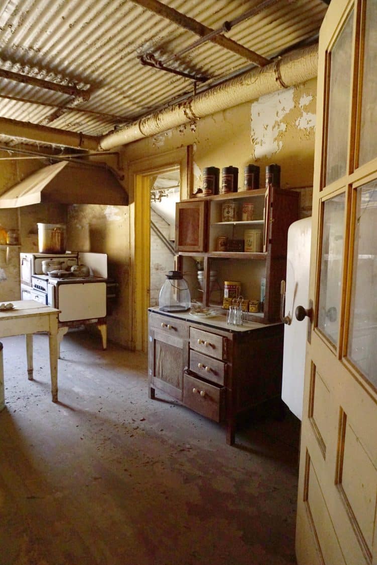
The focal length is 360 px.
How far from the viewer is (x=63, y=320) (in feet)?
13.4

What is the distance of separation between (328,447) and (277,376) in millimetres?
1580

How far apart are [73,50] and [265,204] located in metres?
1.80

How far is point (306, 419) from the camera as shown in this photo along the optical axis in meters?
1.39

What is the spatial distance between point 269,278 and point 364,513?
179cm

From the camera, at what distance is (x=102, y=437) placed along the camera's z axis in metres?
2.49

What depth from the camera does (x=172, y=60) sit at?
9.02 feet

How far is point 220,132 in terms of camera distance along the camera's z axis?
3206mm

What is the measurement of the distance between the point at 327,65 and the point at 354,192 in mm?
604

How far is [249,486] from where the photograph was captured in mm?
2013

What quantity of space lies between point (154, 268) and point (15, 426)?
13.3 feet

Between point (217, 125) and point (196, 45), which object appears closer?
point (196, 45)

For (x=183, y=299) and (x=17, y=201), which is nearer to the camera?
(x=183, y=299)

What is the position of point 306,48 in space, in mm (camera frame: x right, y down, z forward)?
(758, -1505, 2344)

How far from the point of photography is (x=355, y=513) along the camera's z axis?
2.87ft

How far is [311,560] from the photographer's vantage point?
4.12 ft

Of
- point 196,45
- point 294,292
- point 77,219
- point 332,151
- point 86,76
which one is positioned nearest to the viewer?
point 332,151

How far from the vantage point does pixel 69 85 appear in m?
3.24

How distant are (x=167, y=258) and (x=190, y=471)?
15.5 feet

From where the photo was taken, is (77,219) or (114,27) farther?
(77,219)

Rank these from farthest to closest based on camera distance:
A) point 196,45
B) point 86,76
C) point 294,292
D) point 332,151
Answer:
point 86,76 > point 196,45 > point 294,292 > point 332,151

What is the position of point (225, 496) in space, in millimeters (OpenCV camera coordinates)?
(194, 1133, 1922)

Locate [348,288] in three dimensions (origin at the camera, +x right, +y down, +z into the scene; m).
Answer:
(0.43, 0.02, 0.99)
